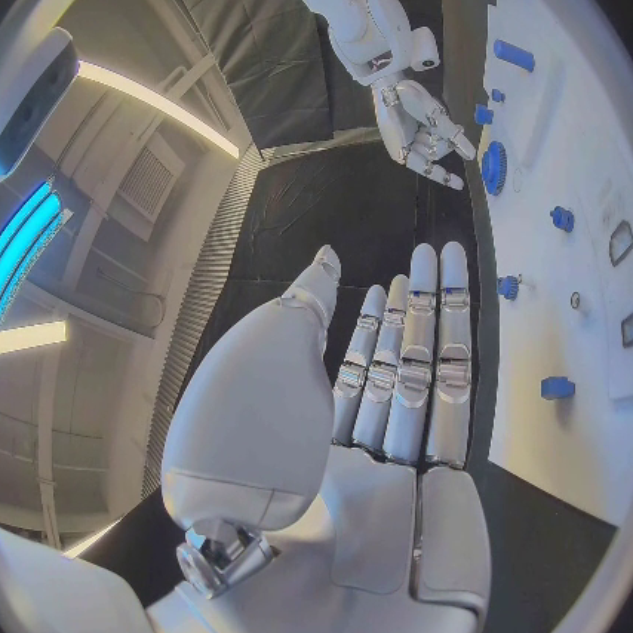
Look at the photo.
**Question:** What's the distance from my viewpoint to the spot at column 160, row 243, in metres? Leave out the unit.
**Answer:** 1.863

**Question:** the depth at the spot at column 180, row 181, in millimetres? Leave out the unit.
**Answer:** 2009

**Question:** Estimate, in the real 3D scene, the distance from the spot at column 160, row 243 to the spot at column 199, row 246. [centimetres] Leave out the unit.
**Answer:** 83.6

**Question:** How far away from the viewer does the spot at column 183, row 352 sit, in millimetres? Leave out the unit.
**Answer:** 1332

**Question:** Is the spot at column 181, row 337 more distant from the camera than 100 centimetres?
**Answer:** yep

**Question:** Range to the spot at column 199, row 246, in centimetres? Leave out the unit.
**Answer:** 156.3

